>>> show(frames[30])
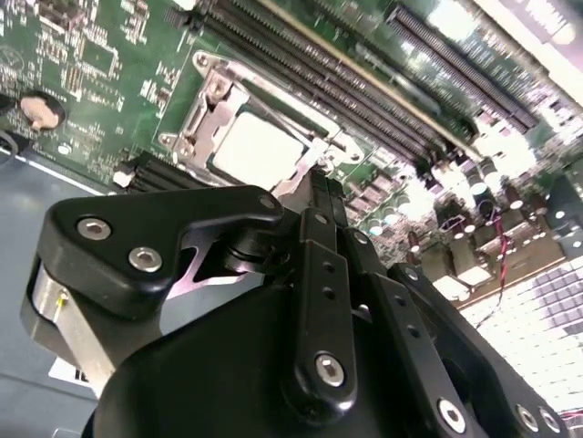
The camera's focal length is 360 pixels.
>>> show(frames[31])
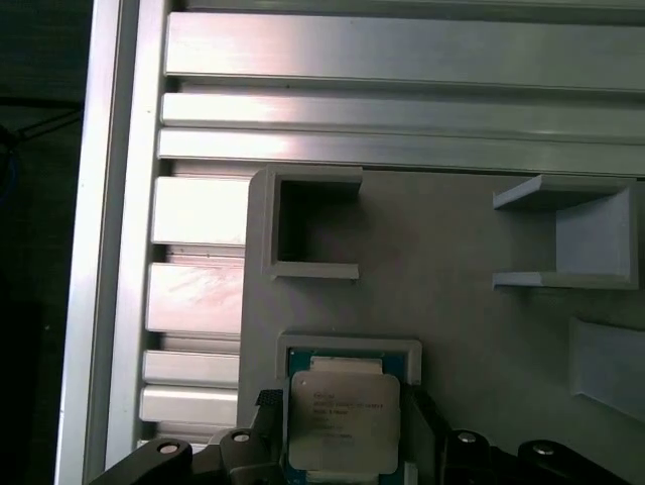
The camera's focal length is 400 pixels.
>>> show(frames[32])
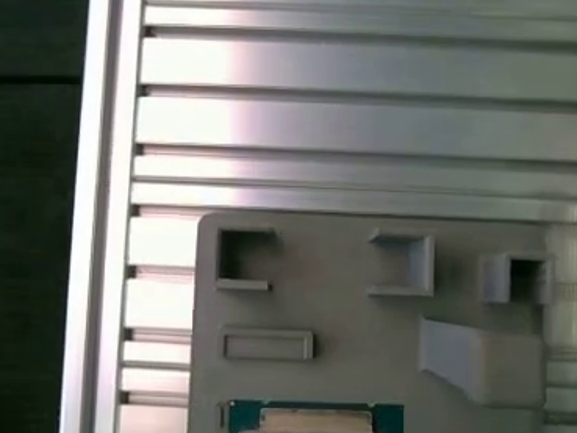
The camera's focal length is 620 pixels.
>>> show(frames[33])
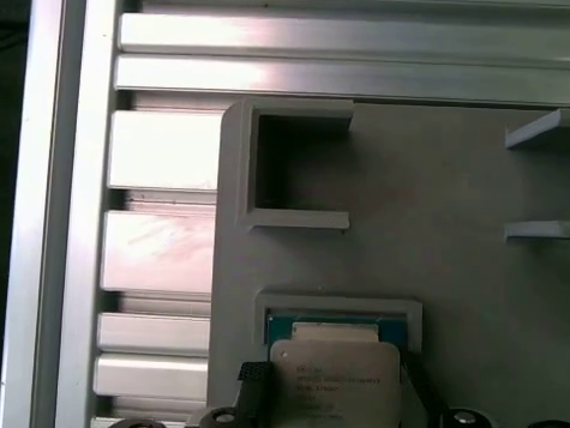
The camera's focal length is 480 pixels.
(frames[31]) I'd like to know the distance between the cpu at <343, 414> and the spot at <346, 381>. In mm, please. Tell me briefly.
About 12 mm.
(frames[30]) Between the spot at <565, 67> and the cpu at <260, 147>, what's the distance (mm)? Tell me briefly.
Approximately 136 mm.
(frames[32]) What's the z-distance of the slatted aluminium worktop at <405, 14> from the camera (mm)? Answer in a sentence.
It's roughly 414 mm from the lens.
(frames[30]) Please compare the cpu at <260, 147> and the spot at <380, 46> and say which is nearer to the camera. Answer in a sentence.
It's the spot at <380, 46>.
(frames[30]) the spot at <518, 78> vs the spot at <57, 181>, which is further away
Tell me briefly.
The spot at <57, 181>, I'd say.
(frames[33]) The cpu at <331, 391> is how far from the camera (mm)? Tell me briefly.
154 mm from the camera.
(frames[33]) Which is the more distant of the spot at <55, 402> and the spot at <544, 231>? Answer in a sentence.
The spot at <55, 402> is farther.
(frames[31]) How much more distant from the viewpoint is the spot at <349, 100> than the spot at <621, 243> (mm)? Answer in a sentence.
I'd say 52 mm.
